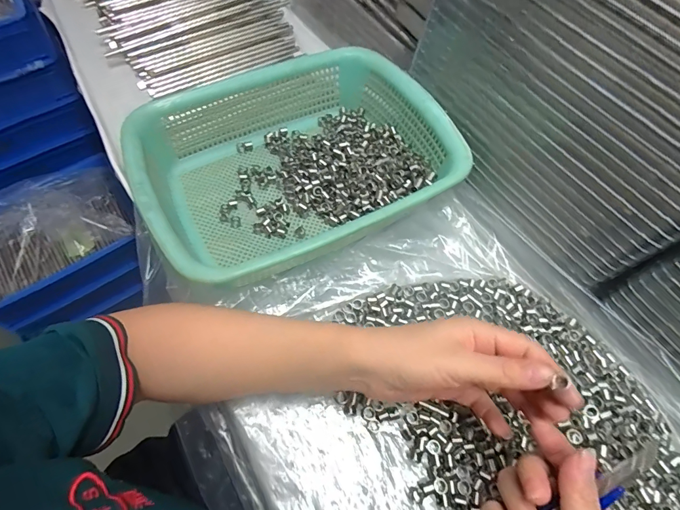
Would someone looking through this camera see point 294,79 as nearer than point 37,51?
Yes

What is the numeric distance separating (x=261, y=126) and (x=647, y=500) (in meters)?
0.48

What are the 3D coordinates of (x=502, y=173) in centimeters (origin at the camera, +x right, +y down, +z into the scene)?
(15.2, -7.7, 37.6)

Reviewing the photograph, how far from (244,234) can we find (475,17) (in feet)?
0.93

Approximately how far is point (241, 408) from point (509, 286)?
0.27 meters

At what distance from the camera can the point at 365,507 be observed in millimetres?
292

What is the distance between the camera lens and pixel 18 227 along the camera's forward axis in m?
0.84

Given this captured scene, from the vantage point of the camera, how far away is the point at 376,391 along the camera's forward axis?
10.66 inches

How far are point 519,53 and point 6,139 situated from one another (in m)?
1.16

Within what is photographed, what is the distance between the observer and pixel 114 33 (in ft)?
1.63

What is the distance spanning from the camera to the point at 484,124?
0.37m

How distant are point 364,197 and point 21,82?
93.6cm

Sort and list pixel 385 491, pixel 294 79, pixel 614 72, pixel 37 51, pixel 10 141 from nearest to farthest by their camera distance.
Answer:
1. pixel 614 72
2. pixel 385 491
3. pixel 294 79
4. pixel 37 51
5. pixel 10 141

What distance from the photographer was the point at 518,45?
0.31m

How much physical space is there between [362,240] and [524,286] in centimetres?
16.3

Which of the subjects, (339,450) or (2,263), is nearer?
(339,450)

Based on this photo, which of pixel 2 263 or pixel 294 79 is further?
pixel 2 263

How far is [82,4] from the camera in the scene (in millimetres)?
562

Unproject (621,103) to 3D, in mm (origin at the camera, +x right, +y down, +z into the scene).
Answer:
(191, -104, 277)

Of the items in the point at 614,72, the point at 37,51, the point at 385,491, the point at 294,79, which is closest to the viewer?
the point at 614,72

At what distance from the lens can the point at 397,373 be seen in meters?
0.26

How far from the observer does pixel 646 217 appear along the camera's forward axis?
0.30 m

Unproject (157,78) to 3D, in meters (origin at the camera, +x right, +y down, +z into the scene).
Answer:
(-0.243, -0.233, 0.495)
